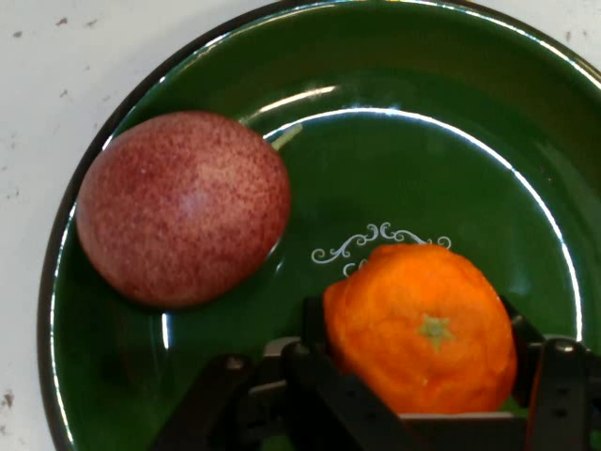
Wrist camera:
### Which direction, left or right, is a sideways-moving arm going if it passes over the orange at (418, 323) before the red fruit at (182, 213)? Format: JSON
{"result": "left"}

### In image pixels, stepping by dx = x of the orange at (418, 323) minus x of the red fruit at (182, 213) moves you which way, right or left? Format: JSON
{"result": "right"}

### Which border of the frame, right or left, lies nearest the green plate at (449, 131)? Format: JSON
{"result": "right"}

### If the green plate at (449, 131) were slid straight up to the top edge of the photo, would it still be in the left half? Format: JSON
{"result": "no"}

